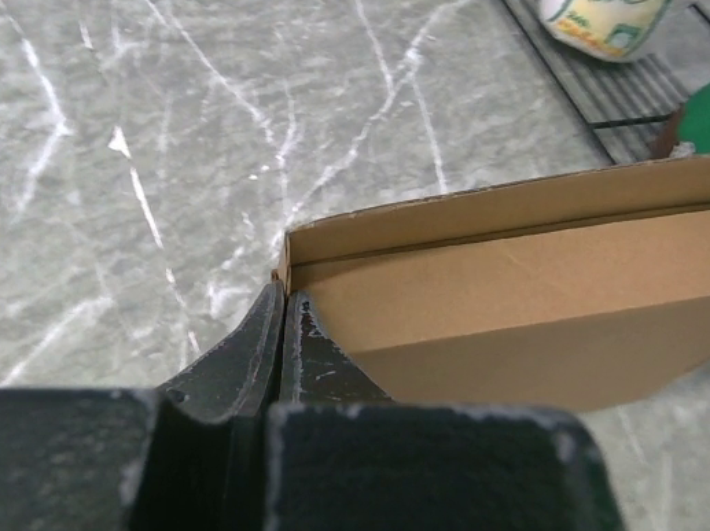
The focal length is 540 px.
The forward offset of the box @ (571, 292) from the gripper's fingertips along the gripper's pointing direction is 13 mm.
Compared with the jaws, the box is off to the right.
